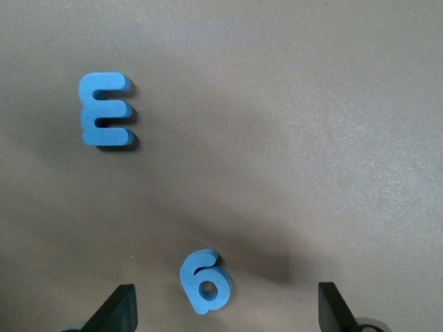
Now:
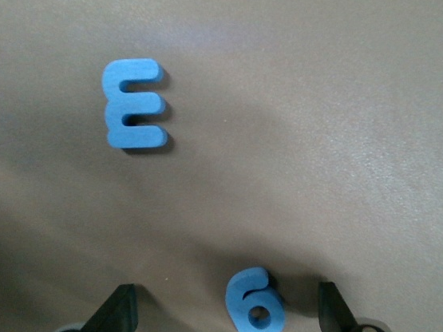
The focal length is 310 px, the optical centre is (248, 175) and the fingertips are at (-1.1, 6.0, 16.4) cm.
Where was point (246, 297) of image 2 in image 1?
[197, 273]
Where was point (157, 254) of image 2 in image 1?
[124, 236]
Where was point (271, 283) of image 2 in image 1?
[218, 262]
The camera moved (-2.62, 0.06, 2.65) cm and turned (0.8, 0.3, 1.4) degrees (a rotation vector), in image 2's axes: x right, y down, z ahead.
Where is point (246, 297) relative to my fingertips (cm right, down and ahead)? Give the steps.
In image 1: (197, 273)
Lens distortion: small
With the camera's turn undone = (197, 273) rotated by (-0.8, -0.3, -1.4) degrees = (198, 279)
Parallax in x = 198 - 246 = -48 px
Pixels from centre = 198 - 248 = -50 px
Depth = (focal length × move right - pixels from centre × move ahead) / parallax = (310 × (-2.62) - (-50) × 2.65) / (-48) = (-812.2 - (-132.5)) / (-48) = -679.7 / (-48) = 14.2 cm
Right of the camera = (x - centre x) × depth / focal length = (246 - 248) × 14.2 / 310 = -0.1 cm
Down from the camera = (y - centre y) × depth / focal length = (297 - 175) × 14.2 / 310 = 5.6 cm
From the fingertips = (right, down, depth) - fingertips = (-0.1, 5.6, 14.2) - (-1.1, 6.0, 16.4) = (1.0, -0.4, -2.2) cm
Between the fingers? yes
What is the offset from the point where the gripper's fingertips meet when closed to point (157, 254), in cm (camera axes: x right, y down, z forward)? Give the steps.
In image 1: (124, 236)
Lens distortion: small
With the camera's turn undone = (124, 236) rotated by (-0.8, -0.3, -1.4) degrees = (123, 244)
Parallax in x = 123 - 157 = -34 px
Pixels from centre = 123 - 248 = -125 px
Depth = (focal length × move right - pixels from centre × move ahead) / parallax = (310 × (-2.62) - (-125) × 2.65) / (-34) = (-812.2 - (-331.25)) / (-34) = -480.95 / (-34) = 14.1 cm
Right of the camera = (x - centre x) × depth / focal length = (157 - 248) × 14.1 / 310 = -4.1 cm
Down from the camera = (y - centre y) × depth / focal length = (254 - 175) × 14.1 / 310 = 3.6 cm
From the fingertips = (right, down, depth) - fingertips = (-4.1, 3.6, 14.1) - (-1.1, 6.0, 16.4) = (-3.0, -2.4, -2.3) cm
Between the fingers? no
